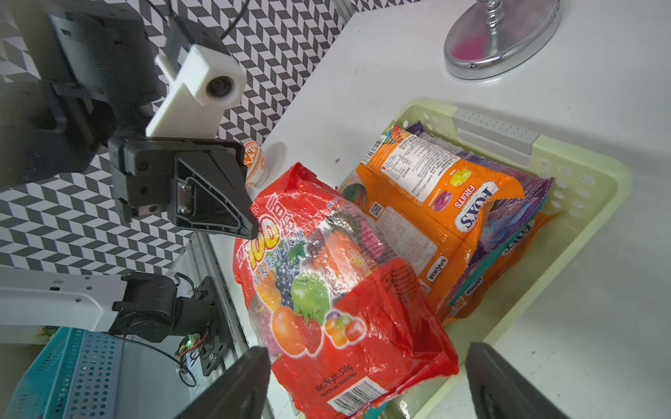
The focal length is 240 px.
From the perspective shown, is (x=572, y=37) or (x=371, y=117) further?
(x=371, y=117)

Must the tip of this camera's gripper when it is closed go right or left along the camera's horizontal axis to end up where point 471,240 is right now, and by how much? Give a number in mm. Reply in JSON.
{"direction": "right", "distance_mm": 91}

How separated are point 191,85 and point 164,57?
3.8 cm

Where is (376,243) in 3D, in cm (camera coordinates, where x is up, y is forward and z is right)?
(-1.6, 15.1, 2.0)

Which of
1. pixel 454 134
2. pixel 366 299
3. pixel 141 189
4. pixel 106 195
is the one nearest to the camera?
pixel 366 299

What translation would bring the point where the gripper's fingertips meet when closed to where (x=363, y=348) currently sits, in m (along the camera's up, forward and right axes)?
(-0.019, 0.039, 0.005)

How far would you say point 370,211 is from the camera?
9.46 inches

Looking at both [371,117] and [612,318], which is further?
[371,117]

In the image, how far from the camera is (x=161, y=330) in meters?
0.386

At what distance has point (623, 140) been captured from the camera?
0.219 m

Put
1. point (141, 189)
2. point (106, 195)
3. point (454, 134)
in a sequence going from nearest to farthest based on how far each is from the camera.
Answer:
point (141, 189) → point (454, 134) → point (106, 195)

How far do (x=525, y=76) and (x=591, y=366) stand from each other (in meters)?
0.299

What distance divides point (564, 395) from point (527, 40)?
0.371 m

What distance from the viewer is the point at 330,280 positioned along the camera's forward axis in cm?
14.6

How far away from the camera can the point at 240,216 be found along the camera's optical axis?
18.5cm

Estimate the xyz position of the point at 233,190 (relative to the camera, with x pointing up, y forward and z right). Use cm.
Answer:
(1.9, 19.1, -9.1)

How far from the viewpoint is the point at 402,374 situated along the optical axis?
12.6 cm

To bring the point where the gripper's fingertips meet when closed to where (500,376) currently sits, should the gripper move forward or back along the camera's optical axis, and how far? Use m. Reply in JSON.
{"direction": "back", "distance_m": 0.023}

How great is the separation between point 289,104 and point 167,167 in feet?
1.656

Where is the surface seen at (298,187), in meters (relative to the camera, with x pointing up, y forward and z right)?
(0.020, 0.179, -0.035)

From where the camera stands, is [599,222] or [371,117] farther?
[371,117]

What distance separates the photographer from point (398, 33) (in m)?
0.479

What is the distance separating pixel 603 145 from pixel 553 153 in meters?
0.108

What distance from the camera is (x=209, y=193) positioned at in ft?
0.626

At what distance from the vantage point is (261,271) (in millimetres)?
180

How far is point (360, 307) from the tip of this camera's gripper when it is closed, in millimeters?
41

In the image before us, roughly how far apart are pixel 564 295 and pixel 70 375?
0.874 metres
